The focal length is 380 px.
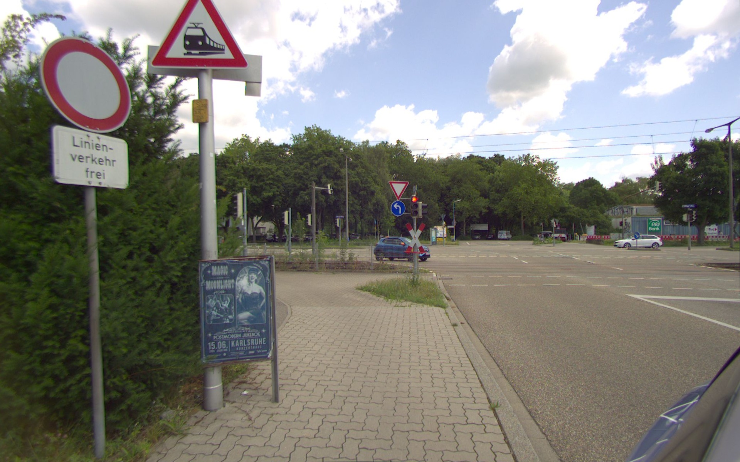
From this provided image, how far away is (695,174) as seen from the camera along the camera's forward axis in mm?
43684

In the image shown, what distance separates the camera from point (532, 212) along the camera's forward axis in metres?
79.0

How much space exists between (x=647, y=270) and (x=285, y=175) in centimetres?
4859

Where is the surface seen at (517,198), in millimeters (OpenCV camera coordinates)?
(29932, -5301, 75069)

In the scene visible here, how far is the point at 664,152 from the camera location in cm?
4573

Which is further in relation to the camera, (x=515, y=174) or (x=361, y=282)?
(x=515, y=174)

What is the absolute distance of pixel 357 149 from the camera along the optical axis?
60401 millimetres

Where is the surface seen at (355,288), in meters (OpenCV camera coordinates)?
(-0.29, 1.76, 11.38)

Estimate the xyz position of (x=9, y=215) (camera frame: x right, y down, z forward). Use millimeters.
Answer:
(-2392, -70, 2576)

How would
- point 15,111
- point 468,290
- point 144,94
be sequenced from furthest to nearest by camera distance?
point 468,290 > point 144,94 > point 15,111

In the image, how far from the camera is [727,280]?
1265cm

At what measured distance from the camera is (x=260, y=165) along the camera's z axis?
5436 cm

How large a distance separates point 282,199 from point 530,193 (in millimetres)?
46471

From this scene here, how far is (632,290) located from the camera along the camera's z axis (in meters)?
9.86

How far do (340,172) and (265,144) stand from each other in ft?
54.4

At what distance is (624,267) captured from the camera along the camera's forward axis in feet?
57.7

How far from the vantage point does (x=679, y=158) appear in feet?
152

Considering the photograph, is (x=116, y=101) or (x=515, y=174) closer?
(x=116, y=101)

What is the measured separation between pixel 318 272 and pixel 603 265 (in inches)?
554

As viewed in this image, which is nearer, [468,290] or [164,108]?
[164,108]

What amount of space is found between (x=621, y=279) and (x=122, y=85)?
14735mm

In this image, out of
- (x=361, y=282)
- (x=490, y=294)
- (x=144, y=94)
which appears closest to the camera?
(x=144, y=94)

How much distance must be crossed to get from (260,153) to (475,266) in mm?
48481
